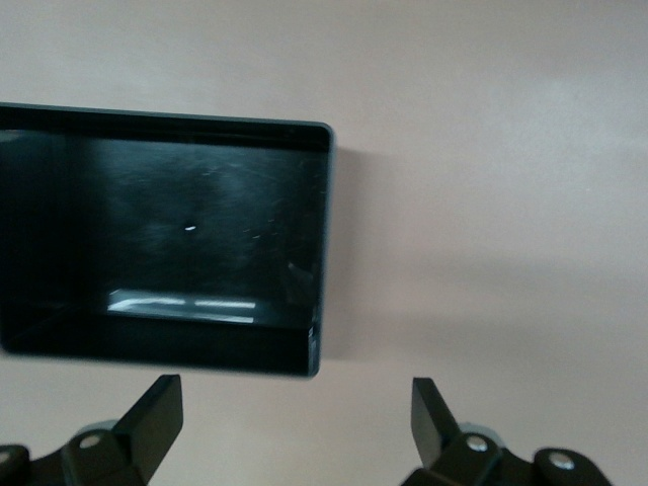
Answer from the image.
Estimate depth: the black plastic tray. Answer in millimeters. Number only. 462
